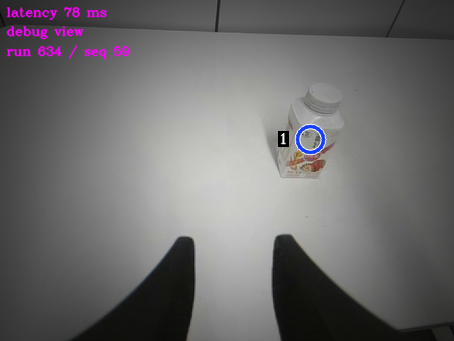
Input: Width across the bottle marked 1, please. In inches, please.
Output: 2.1 inches.
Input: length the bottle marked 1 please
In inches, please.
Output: 4.2 inches.
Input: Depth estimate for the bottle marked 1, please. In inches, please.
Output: 13.7 inches.
